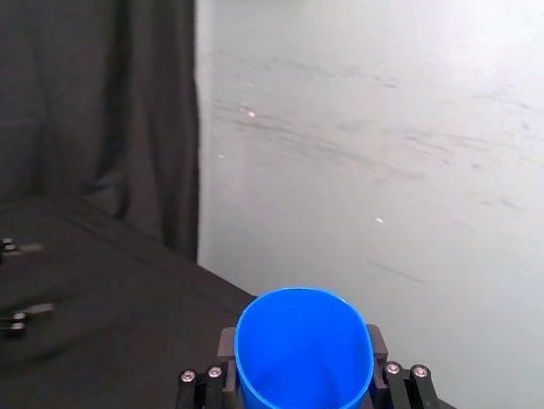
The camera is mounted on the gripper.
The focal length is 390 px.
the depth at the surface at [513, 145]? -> About 551 millimeters
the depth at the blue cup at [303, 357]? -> About 187 millimeters
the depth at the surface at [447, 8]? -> About 565 millimeters
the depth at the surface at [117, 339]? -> About 442 millimeters
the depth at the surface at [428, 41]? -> About 589 millimeters
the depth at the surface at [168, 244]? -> About 973 millimeters
